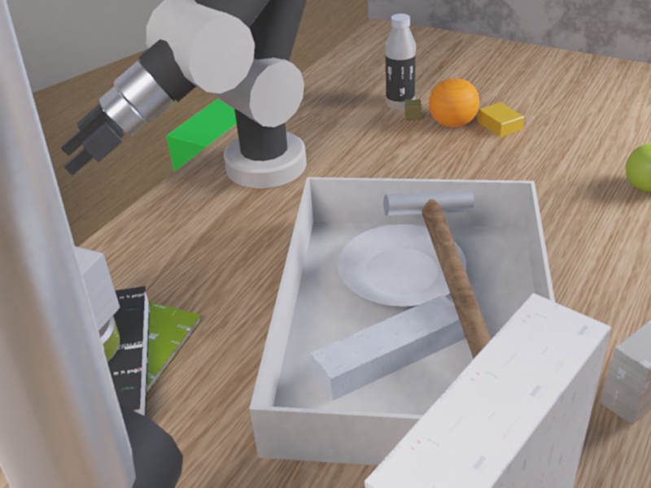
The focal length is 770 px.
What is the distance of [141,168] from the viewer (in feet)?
8.779

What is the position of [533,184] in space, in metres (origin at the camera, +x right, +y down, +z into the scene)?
(0.270, -0.078, 0.993)

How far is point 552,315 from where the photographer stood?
521 millimetres

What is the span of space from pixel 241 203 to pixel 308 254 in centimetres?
16.6

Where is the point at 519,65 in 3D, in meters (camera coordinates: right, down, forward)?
(0.364, -0.335, 1.435)

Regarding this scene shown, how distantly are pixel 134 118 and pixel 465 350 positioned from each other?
487 millimetres

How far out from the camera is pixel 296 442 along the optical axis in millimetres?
749

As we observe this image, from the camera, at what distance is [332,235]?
105.0cm

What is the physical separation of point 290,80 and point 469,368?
0.688 meters

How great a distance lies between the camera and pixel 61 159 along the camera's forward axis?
108.65 inches

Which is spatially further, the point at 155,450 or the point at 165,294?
the point at 165,294

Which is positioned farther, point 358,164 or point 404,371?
point 358,164

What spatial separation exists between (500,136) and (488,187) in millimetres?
254

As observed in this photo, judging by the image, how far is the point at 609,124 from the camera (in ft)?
4.094

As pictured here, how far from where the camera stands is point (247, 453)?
777 millimetres

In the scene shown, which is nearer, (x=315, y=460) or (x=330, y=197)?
(x=315, y=460)

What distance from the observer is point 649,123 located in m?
1.243

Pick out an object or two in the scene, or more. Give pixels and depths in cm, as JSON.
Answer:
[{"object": "box", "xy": [386, 347], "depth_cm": 82.7}, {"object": "cube", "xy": [412, 110], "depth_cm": 128.2}, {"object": "bottle", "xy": [399, 63], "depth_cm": 127.4}, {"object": "block", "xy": [500, 119], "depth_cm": 122.8}]
